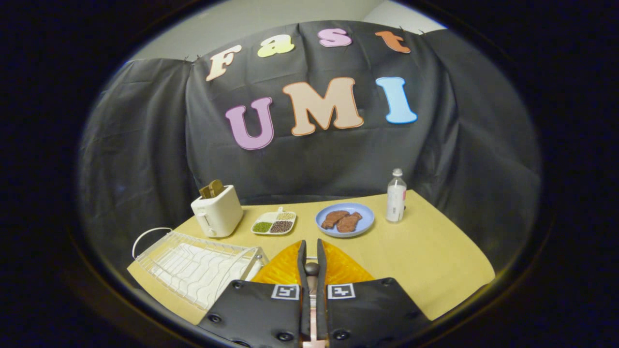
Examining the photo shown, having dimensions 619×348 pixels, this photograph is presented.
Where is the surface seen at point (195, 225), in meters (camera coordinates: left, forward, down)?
(0.614, 0.630, 0.271)

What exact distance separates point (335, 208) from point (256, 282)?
54.7cm

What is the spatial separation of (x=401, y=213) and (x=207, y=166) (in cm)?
109.5

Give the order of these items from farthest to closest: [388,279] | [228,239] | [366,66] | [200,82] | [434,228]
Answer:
[200,82], [366,66], [228,239], [434,228], [388,279]

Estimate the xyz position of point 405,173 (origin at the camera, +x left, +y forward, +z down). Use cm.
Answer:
(-47.1, 70.9, -4.1)

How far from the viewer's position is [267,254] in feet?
1.36

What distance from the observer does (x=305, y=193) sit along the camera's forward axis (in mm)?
846

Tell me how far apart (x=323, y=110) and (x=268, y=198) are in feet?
2.04

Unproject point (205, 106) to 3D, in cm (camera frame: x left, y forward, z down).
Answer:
(69.5, 74.3, -54.9)

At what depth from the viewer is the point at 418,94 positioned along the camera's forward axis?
22.50 inches

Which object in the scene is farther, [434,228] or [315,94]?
[315,94]

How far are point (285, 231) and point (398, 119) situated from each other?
2.496ft

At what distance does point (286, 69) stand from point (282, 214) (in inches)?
32.73

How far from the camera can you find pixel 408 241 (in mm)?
356

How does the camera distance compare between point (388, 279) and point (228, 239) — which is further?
point (228, 239)

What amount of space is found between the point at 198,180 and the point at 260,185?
21.15 inches

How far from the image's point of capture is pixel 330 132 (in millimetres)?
722

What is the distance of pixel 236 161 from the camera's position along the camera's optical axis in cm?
84.1

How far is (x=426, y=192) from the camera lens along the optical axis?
72.1 centimetres

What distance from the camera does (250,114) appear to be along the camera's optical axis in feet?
2.43

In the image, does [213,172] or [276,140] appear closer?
[276,140]

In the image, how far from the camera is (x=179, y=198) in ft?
2.65

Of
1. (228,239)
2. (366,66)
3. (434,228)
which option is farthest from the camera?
(366,66)
